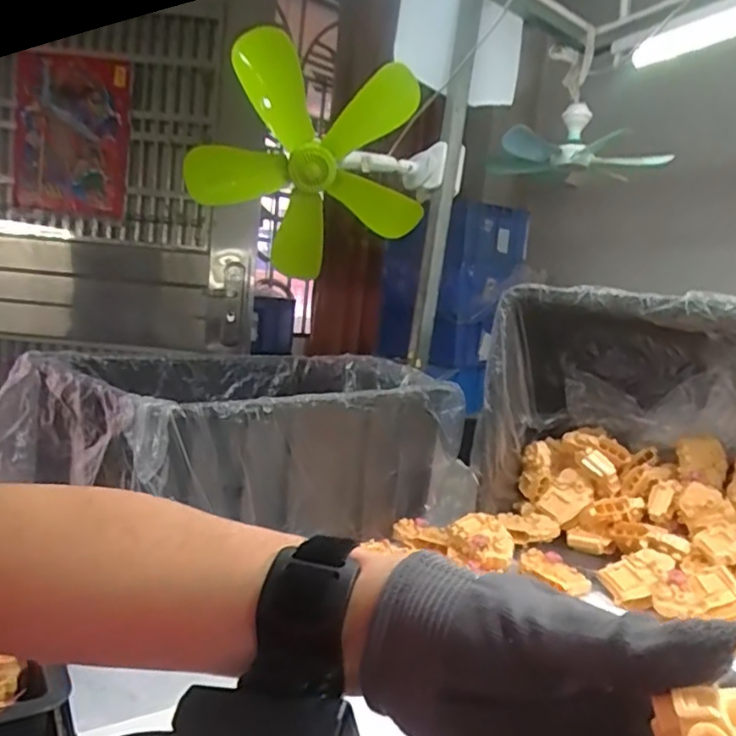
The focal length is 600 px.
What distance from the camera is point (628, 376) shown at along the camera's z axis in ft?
3.36

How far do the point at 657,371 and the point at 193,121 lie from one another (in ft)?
4.23

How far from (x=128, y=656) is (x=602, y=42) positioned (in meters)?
1.39

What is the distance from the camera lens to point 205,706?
8.84 inches

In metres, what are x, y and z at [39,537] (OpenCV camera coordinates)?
(-0.140, 0.072, 0.254)

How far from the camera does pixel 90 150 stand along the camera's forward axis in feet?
5.26

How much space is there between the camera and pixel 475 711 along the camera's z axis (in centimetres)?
20.5

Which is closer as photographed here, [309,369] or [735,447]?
[735,447]

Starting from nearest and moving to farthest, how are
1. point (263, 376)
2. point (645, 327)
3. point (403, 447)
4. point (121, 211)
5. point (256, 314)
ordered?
point (403, 447)
point (645, 327)
point (263, 376)
point (121, 211)
point (256, 314)

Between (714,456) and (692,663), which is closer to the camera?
(692,663)

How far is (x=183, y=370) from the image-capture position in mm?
990

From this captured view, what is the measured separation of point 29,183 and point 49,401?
1214 millimetres

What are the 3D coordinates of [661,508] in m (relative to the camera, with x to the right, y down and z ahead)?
(0.429, 0.206, 0.871)

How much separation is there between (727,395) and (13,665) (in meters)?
0.98

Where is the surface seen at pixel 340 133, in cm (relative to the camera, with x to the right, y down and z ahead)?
(-4.1, -34.9, 88.7)

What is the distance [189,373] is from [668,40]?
1090mm

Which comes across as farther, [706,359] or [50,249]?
[50,249]

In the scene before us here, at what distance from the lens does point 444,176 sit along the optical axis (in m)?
1.09

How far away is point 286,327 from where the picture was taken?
215.2 centimetres

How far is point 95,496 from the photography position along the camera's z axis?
0.27m

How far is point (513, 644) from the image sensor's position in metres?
0.20

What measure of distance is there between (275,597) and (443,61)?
1161mm

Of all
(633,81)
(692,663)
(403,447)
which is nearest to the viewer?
(692,663)
